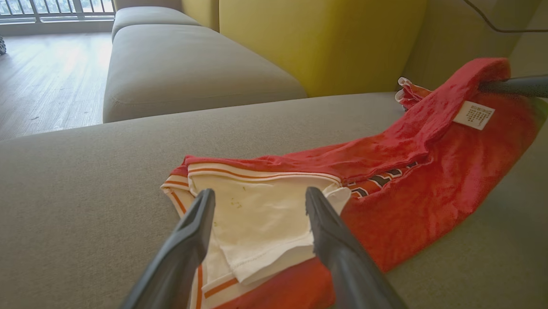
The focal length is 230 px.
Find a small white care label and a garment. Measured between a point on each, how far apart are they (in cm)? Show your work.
Small white care label: at (474, 114), depth ≈ 25.6 cm
Garment: at (419, 172), depth ≈ 27.8 cm
Offset across the image ≈ 8.3 cm
Depth offset = 27.8 - 25.6 = 2.2 cm
Distance = √(offset across the image² + depth offset²) = √(8.3² + 2.2²) = 8.6 cm
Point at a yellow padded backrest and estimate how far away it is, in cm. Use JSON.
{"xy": [336, 36], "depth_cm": 65.0}
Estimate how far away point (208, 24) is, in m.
1.579
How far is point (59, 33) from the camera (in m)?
2.614
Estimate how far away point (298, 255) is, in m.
0.179
